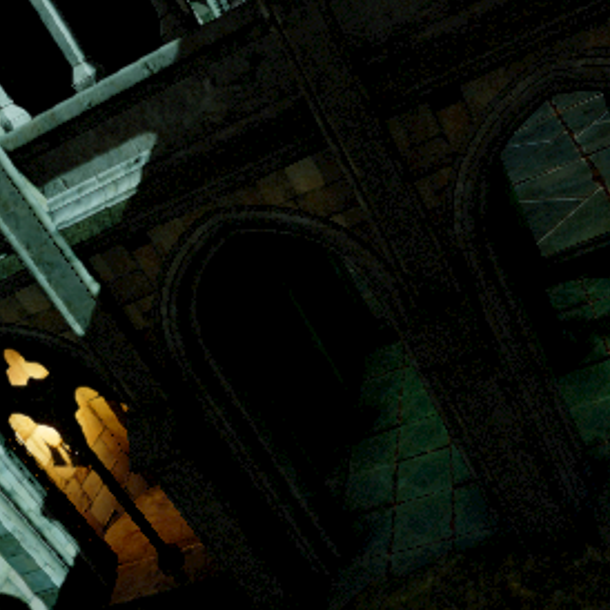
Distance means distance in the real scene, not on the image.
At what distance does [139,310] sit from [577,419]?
5550 millimetres

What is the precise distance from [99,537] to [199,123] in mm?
6431

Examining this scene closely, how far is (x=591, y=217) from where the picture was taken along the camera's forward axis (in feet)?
42.5

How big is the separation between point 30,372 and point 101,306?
4.37 meters

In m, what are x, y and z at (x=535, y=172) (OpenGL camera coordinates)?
(5.36, 3.10, -16.09)

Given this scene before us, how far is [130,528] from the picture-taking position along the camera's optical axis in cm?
1103

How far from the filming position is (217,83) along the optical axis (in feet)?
19.8

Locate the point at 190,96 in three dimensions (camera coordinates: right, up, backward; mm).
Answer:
(-976, 1816, -6143)

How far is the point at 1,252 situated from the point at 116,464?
5.63 meters

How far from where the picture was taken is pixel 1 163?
6444mm

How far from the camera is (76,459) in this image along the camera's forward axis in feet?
36.0

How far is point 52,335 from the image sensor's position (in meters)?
7.64

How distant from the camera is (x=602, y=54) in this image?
543 centimetres

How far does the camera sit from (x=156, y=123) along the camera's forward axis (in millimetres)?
6313

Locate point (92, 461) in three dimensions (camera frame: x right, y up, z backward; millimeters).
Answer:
(-2551, -1873, -8876)

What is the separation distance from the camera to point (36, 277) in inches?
275
